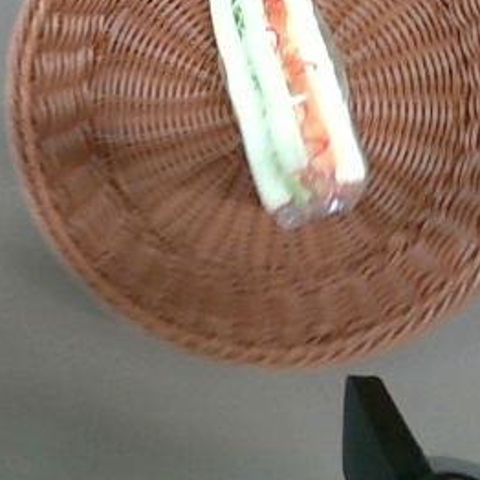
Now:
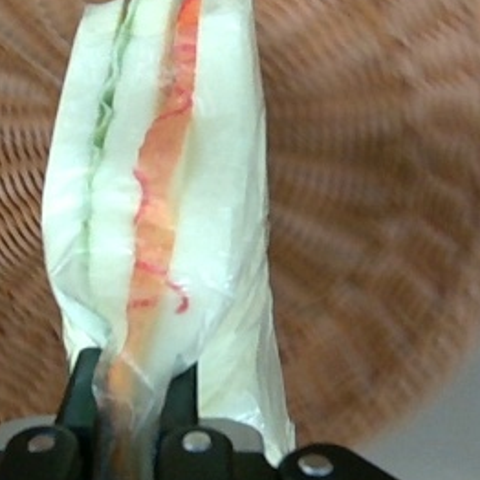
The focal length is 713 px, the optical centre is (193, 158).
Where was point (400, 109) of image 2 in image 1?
[454, 46]
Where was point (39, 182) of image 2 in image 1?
[206, 154]
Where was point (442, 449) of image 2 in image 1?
out of view
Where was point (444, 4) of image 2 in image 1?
out of view
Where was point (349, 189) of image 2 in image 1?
[429, 112]
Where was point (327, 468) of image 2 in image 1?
on the gripper
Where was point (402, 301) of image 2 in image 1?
out of view
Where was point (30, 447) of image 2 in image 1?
on the gripper
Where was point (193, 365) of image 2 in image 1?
moved
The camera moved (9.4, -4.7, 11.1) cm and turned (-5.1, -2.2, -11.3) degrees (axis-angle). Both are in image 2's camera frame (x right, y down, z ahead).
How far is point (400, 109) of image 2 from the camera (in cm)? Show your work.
In image 1: (454, 46)
Lens distortion: small
Without the rotation = (454, 46) rotated by (5.1, 2.2, 11.3) degrees = (513, 36)
Parallax in x = 513 - 400 = 113 px
Pixels from centre = 513 - 193 = 320 px
Depth = (focal length × move right - pixels from centre × move ahead) / parallax = (713 × 9.4 - 320 × 11.1) / 113 = (6702.2 - 3552) / 113 = 3150.2 / 113 = 27.9 cm
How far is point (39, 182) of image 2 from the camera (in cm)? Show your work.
In image 1: (206, 154)
Lens distortion: small
Without the rotation = (206, 154) rotated by (5.1, 2.2, 11.3) degrees = (240, 96)
Parallax in x = 240 - 39 = 201 px
Pixels from centre = 240 - 193 = 47 px
Depth = (focal length × move right - pixels from centre × move ahead) / parallax = (713 × 9.4 - 47 × 11.1) / 201 = (6702.2 - 521.7) / 201 = 6180.5 / 201 = 30.7 cm
